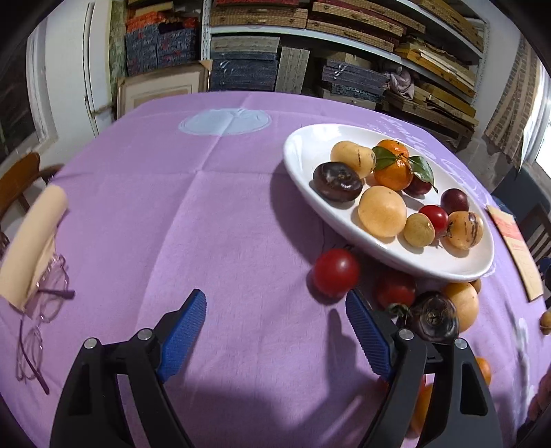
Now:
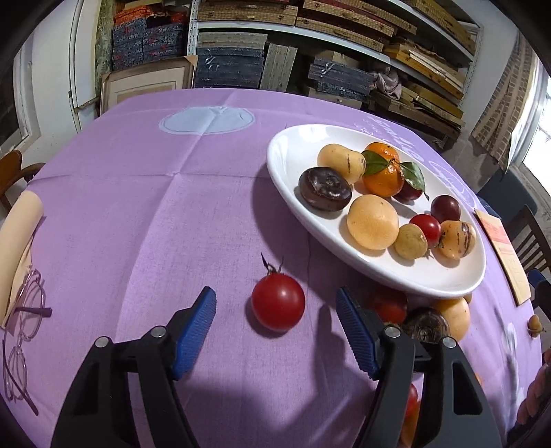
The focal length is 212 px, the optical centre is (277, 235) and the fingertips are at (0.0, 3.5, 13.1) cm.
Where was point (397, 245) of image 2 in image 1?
[406, 233]
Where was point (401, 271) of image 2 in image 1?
[409, 256]
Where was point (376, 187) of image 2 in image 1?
[386, 181]
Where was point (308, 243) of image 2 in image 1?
[322, 230]
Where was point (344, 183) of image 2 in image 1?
[355, 176]
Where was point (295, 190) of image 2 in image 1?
[310, 183]
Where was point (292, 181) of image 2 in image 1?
[307, 175]
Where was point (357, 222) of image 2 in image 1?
[367, 210]
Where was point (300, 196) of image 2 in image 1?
[314, 188]
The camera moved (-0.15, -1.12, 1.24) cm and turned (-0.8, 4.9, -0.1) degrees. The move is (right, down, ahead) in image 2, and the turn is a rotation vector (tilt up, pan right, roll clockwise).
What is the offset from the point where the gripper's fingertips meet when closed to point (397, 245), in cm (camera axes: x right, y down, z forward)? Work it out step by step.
Same point in image 1: (406, 233)
Lens distortion: too large to triangulate
Depth by eye ≈ 14.6 cm
Right of the camera ≈ 9.4 cm
Down from the camera ≈ 0.8 cm
From the fingertips = (right, down, depth) − fingertips = (9.4, 0.8, 14.6) − (0.0, 3.5, 13.1) = (9.4, -2.7, 1.5) cm
Is that point where the fingertips would close? no
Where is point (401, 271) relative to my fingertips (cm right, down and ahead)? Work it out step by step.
Same point in image 1: (409, 256)
Lens distortion: large, but it mostly cancels out here
With the camera's turn undone = (409, 256) rotated by (0.8, -4.9, 0.1) degrees = (385, 252)
Disparity in y = 252 − 271 = -19 px
Pixels from centre = 252 − 235 = 17 px
Depth = (focal length × move down − pixels from centre × move ahead) / disparity = (212 × (-1.12) − 17 × 1.24) / (-19) = (-237.44 − 21.08) / (-19) = -258.52 / (-19) = 13.6 cm
Right of the camera ≈ 9.2 cm
Down from the camera ≈ 2.7 cm
From the fingertips = (right, down, depth) − fingertips = (9.2, 2.7, 13.6) − (0.0, 3.5, 13.1) = (9.2, -0.8, 0.5) cm
Is that point where the fingertips would close? no
